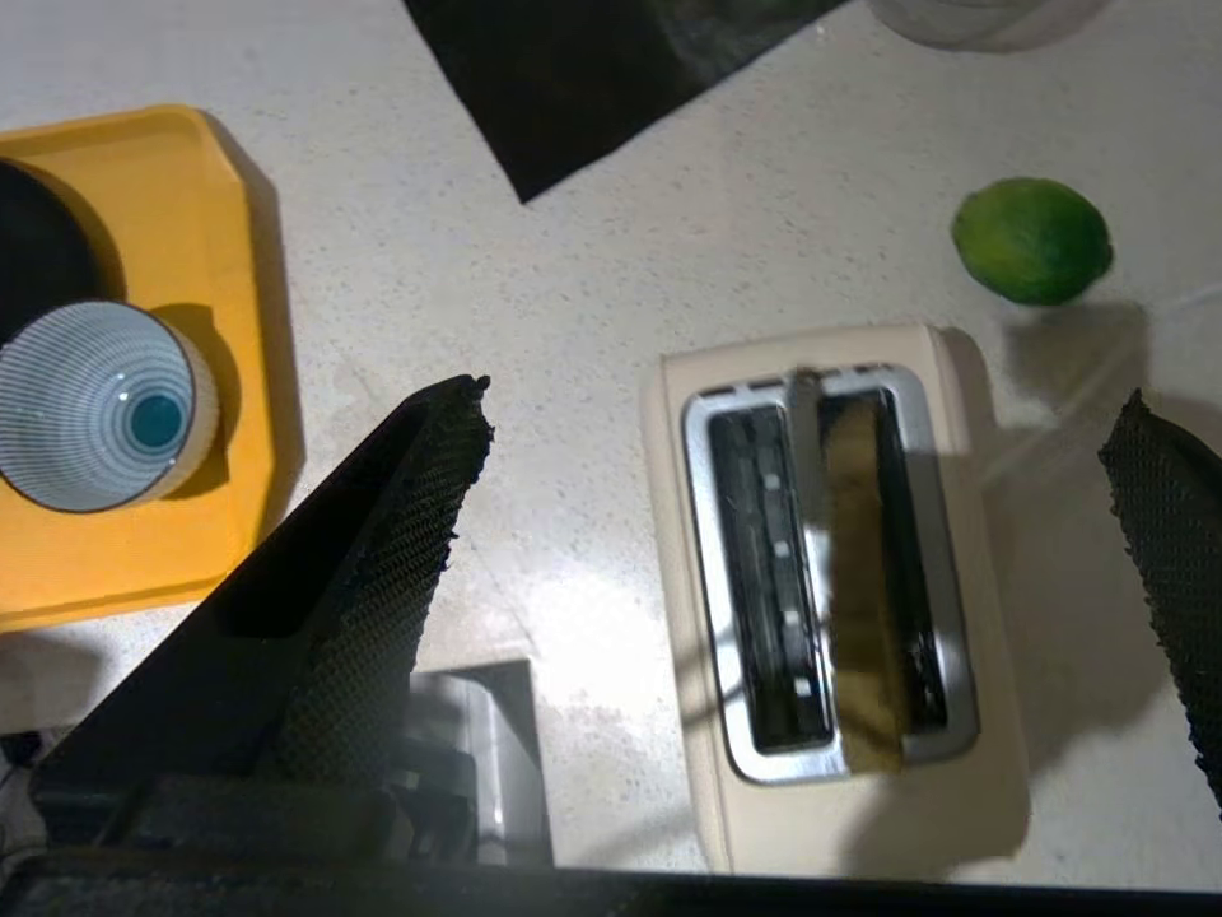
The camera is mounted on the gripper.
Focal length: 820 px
The real-world width of the round green lime @ [1031, 238] is close to eight centimetres.
From the camera's viewpoint, the closer of the yellow plastic tray @ [232, 381] and the round green lime @ [1031, 238] is the round green lime.
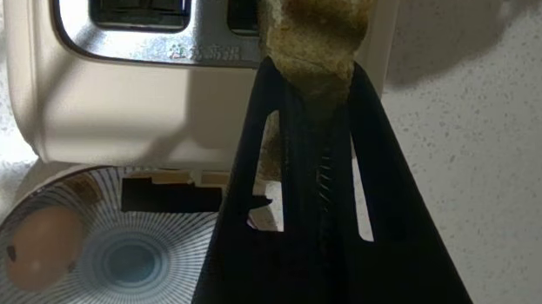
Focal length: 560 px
The real-world width of the spotted egg @ [43, 246] is close to four centimetres.
